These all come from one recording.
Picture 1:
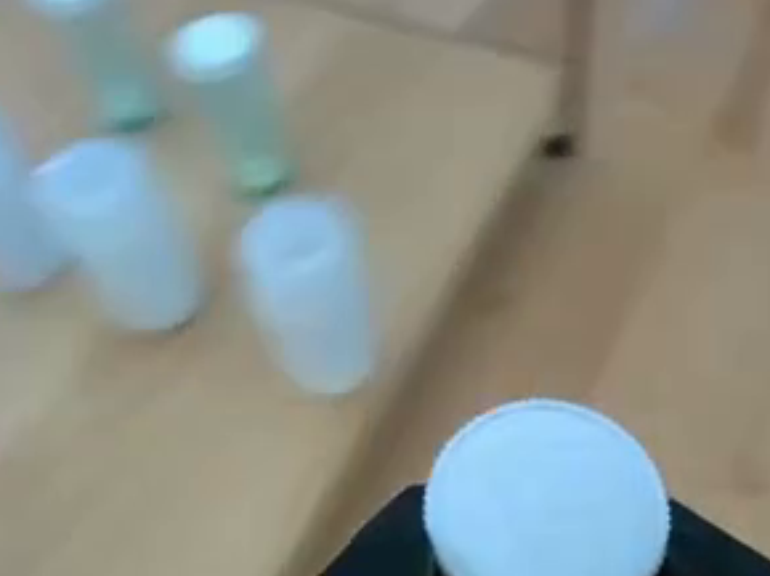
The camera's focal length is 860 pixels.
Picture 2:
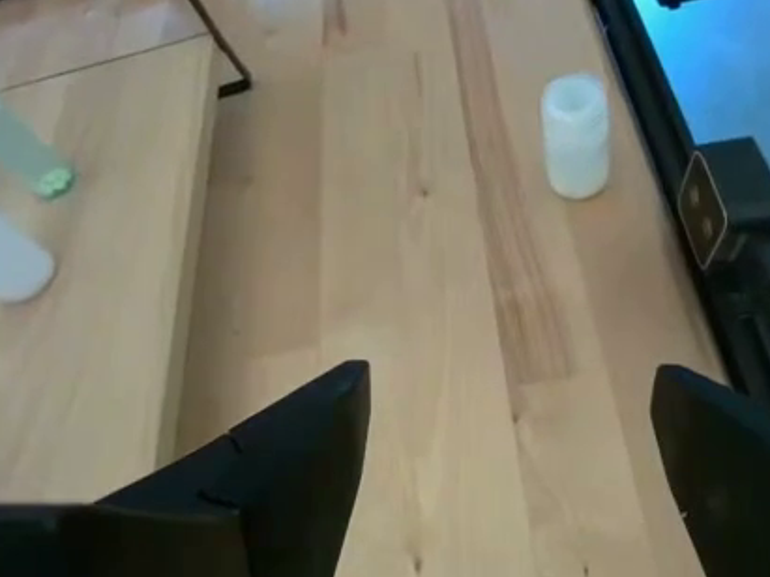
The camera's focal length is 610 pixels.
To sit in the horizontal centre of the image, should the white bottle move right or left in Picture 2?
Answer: left
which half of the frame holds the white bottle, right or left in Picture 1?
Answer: left
